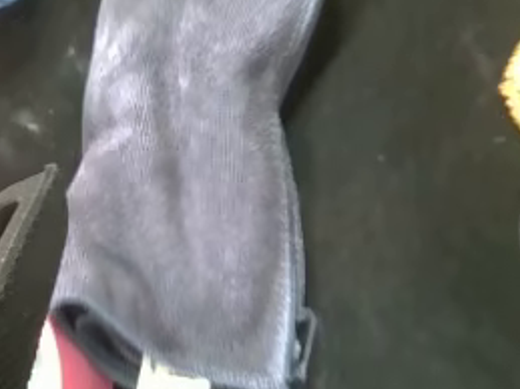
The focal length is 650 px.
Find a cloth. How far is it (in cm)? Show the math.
Location: (199, 163)
Edges: (82, 158), (292, 168)
Size in pixels = sqrt((292 - 82)^2 + (168 - 158)^2) = 210 px
Actual size ≈ 7.9 cm
Distance from the camera = focal length * actual size / size in pixels = 650 * 7.9 / 210 = 24.5 cm
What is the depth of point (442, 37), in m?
0.26
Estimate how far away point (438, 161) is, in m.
0.24
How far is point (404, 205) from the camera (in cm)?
24.2
